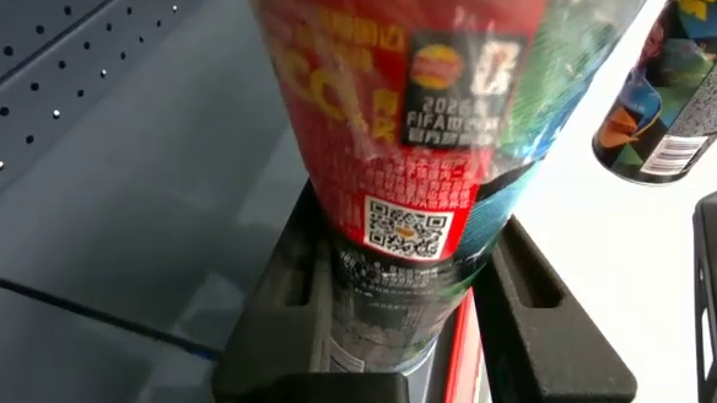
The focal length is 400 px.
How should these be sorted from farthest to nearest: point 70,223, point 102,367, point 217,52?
point 217,52 > point 70,223 > point 102,367

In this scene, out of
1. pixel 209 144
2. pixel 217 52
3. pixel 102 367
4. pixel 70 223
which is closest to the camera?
pixel 102 367

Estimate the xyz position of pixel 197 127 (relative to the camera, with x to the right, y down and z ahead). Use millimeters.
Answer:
(-116, -53, 293)

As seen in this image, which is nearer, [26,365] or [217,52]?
[26,365]

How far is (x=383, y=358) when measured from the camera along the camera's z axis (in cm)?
11.5

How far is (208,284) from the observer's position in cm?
22.4

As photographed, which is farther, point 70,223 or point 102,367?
point 70,223

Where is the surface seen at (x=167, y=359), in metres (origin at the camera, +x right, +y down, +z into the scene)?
(-0.095, 0.079, 0.202)

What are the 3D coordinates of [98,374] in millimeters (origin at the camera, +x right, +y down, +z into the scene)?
(-126, 84, 198)

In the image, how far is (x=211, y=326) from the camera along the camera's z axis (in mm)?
211

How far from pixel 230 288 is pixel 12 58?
0.673ft

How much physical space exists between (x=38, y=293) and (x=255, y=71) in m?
0.21

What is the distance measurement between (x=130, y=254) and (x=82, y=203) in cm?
5.4

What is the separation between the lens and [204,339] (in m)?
0.21

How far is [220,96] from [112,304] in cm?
16.8

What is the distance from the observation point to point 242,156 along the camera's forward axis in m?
0.28

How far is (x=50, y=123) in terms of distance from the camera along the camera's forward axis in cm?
28.5

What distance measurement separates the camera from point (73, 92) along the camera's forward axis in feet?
0.98

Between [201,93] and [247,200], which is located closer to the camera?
[247,200]

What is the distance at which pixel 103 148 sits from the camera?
28.0 cm

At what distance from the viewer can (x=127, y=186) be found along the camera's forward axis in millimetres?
262

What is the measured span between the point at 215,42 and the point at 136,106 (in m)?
0.09

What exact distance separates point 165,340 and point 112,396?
31mm
